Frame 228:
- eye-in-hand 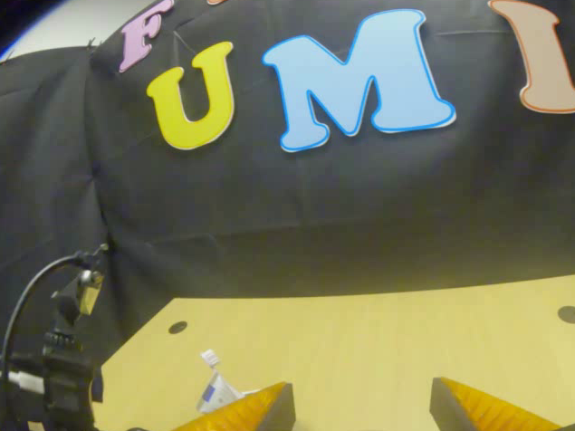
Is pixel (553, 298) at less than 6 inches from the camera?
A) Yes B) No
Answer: B
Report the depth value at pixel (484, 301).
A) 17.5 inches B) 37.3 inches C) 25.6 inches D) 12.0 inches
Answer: A
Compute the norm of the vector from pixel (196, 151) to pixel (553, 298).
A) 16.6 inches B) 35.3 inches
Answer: B
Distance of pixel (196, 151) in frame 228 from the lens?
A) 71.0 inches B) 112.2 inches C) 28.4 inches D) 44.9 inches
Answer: C
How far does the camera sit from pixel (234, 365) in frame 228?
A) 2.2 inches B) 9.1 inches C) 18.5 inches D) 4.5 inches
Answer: C
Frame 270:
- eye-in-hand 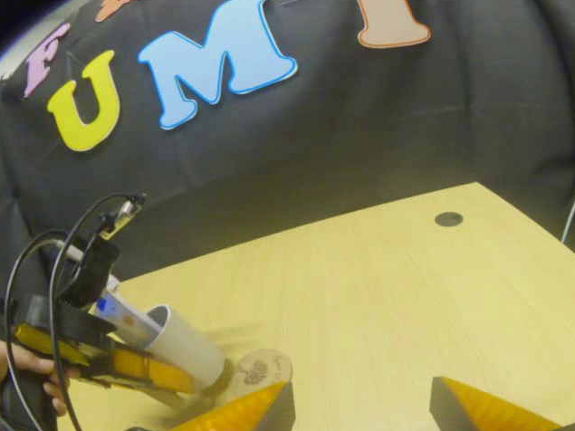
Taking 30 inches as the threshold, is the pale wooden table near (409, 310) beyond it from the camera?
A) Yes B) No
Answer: B
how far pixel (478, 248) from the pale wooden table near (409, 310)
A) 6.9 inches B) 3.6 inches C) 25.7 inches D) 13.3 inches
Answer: A
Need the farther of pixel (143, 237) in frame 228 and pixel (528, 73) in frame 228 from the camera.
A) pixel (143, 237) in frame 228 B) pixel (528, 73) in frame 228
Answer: A
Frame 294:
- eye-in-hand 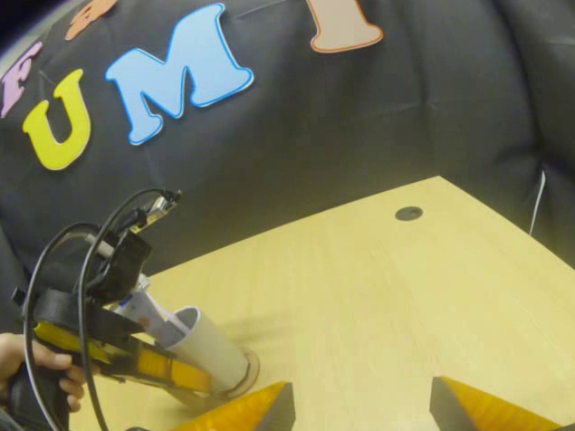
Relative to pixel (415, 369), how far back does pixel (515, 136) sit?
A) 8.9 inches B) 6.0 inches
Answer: A
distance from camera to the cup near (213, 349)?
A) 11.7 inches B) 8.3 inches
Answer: A
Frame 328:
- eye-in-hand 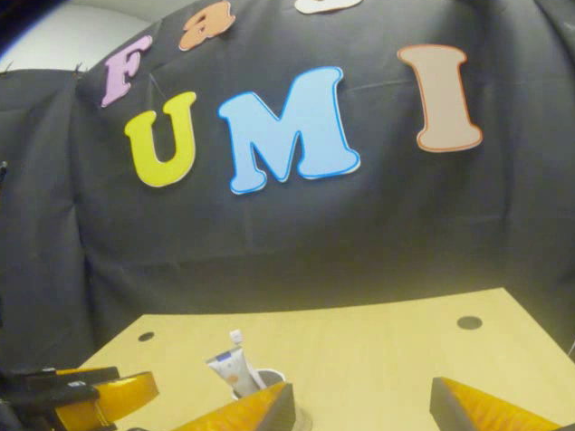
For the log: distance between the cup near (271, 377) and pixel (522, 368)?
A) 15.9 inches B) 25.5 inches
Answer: A
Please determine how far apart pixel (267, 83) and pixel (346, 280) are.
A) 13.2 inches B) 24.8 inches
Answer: B
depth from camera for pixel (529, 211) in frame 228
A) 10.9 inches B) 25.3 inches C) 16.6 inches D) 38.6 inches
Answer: C
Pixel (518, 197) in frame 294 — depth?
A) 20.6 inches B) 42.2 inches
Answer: A
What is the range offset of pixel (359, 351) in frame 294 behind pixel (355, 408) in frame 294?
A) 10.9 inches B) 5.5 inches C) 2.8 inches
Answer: C
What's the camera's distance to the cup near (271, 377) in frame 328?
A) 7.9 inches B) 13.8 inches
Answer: B
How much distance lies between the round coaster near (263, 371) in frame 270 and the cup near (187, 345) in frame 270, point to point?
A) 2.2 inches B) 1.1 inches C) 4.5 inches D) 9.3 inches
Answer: C
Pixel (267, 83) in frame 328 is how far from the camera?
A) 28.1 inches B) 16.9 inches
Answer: A
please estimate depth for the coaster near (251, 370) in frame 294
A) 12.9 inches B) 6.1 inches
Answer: A
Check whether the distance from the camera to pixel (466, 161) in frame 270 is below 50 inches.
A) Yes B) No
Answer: A
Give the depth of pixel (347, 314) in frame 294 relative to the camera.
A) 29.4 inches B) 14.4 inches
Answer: B
